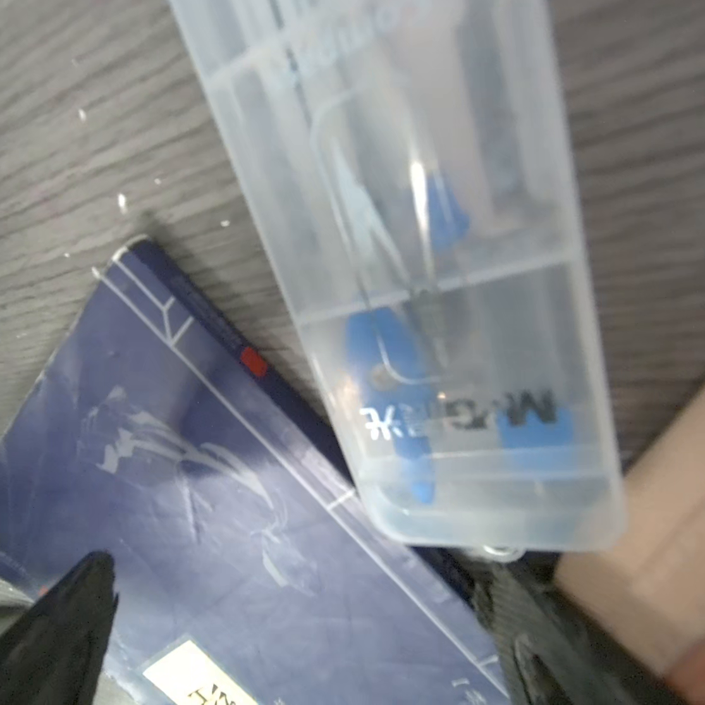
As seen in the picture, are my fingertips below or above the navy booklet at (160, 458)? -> In the picture, the fingertips are below the navy booklet at (160, 458).
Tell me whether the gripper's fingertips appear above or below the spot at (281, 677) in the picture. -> In the picture, the gripper's fingertips are above the spot at (281, 677).
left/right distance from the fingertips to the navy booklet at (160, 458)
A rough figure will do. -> Probably 4 centimeters to the left.
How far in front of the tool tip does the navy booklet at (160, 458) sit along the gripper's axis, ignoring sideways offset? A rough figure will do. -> Around 2 centimeters to go.
